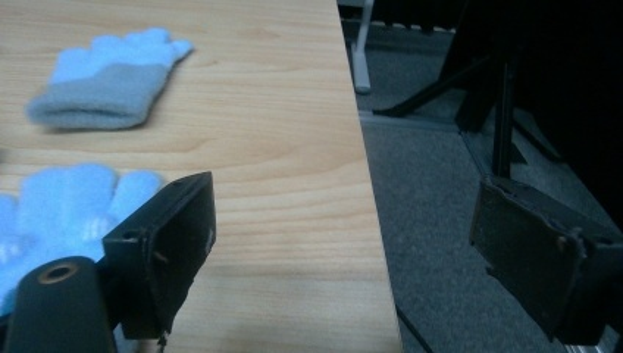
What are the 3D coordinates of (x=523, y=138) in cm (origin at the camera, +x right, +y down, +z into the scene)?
(86.3, -15.5, 127.8)

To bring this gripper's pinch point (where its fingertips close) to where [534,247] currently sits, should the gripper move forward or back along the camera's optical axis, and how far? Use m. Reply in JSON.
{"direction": "back", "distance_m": 0.042}

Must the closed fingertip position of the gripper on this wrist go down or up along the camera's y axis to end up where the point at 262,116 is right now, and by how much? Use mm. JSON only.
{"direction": "up", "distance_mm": 47}

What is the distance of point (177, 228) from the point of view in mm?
73

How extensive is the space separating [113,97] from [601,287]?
209mm

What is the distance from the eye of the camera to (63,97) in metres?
0.17

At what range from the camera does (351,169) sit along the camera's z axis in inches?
6.96

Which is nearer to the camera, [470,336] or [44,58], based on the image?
[44,58]

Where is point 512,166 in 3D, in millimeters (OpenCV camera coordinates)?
(737, -38, 1157)

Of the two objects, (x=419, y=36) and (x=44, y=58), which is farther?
(x=419, y=36)

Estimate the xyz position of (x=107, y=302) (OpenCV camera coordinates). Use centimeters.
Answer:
(-3.9, 2.4, 6.1)

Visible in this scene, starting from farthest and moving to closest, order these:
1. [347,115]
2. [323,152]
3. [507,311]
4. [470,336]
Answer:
[507,311] → [470,336] → [347,115] → [323,152]

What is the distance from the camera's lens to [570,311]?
0.206 feet

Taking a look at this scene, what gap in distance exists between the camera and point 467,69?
1.15m

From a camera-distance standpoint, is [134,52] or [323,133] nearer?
[323,133]

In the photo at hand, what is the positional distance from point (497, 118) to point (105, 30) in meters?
1.14

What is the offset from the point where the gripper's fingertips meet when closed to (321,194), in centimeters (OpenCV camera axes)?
(-0.4, 0.1, 5.0)

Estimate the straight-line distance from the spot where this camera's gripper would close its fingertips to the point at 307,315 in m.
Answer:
0.04

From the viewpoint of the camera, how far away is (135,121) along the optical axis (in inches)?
6.97

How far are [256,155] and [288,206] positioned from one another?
4.0cm

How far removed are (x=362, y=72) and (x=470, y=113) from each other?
0.53 meters

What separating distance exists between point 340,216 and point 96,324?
0.12 metres

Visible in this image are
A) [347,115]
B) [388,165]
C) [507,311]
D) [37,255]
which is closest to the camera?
[37,255]

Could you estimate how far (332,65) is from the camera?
26.4 centimetres

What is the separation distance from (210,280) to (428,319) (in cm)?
79.7

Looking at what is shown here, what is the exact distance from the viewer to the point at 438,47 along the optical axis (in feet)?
6.45

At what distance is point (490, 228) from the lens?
8.5 centimetres
